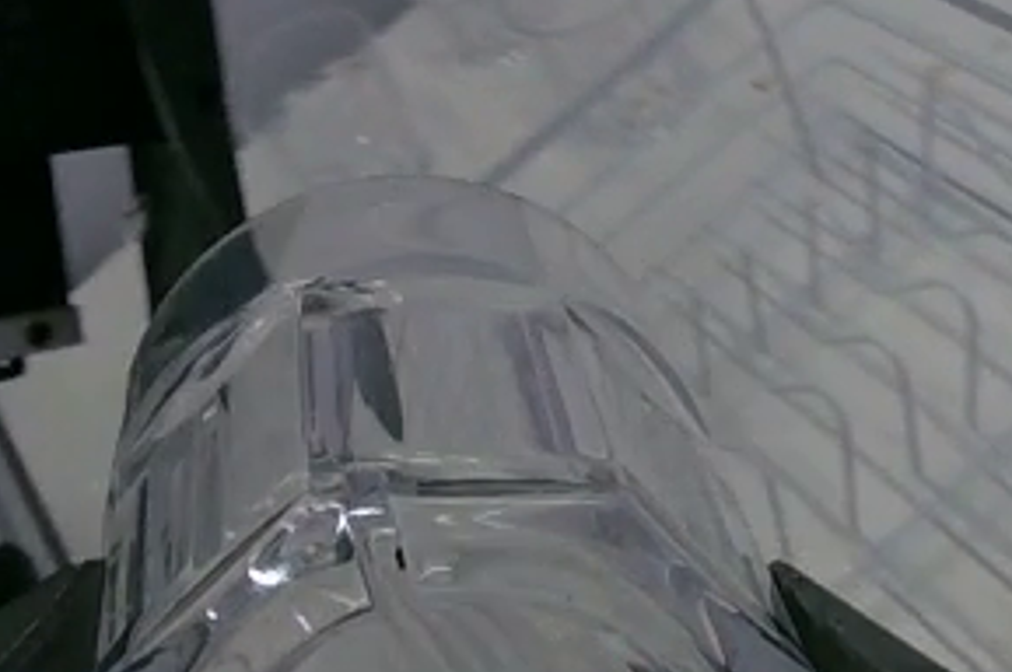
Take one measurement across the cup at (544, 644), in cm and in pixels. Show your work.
Actual size ≈ 5.9 cm
Edge pixels: (103, 644), (796, 644)
Size in pixels = 796 - 103 = 693 px
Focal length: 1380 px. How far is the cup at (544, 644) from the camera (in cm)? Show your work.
Depth = focal length * actual size / size in pixels = 1380 * 5.9 / 693 = 11.7 cm
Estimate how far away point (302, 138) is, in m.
0.80
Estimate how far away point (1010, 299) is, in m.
0.55
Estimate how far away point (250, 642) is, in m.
0.11
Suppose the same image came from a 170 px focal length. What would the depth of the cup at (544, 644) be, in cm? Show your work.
Depth = focal length * actual size / size in pixels = 170 * 5.9 / 693 = 1.4 cm
